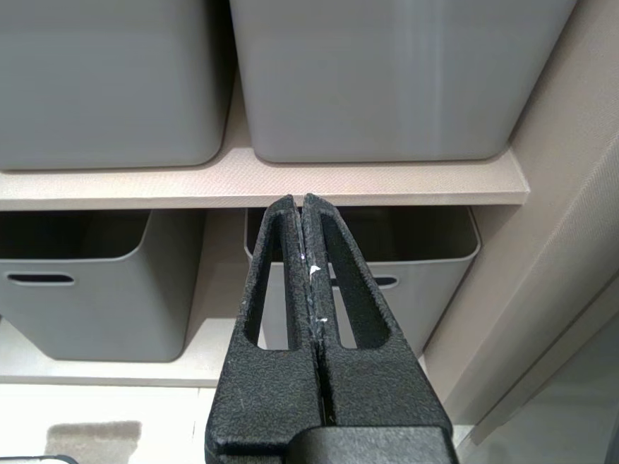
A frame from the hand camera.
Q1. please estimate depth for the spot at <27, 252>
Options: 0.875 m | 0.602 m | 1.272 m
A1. 0.602 m

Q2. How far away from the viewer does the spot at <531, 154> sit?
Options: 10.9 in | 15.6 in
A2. 15.6 in

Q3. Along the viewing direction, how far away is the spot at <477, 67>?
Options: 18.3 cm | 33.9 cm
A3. 33.9 cm

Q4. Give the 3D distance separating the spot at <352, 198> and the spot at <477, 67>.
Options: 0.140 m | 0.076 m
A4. 0.140 m

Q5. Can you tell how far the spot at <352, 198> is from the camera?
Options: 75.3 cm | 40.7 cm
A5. 40.7 cm

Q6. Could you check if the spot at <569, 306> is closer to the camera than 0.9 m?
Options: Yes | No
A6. Yes

